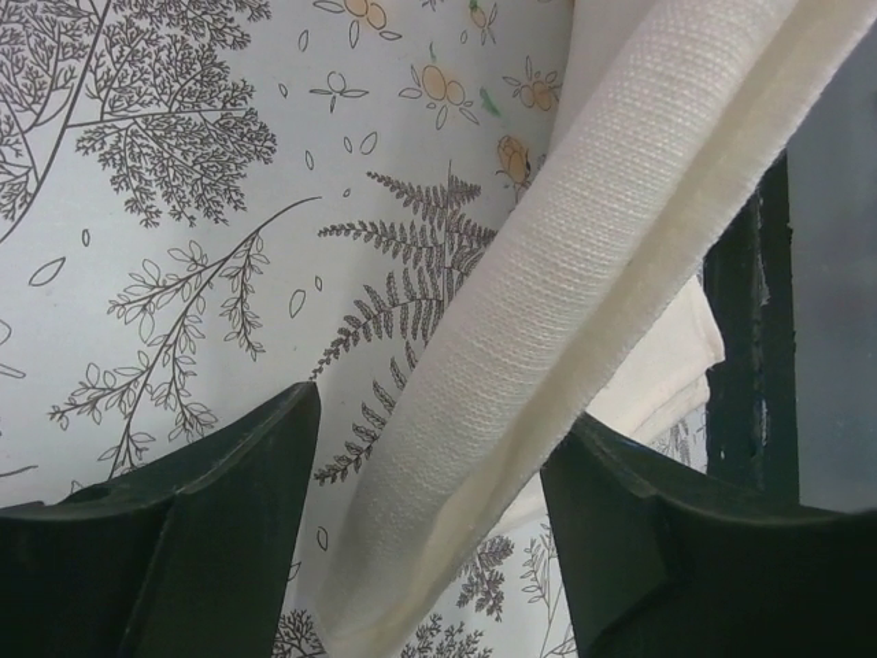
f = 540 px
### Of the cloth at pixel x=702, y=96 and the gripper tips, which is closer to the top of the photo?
the cloth at pixel x=702, y=96

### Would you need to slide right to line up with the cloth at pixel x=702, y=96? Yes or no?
yes

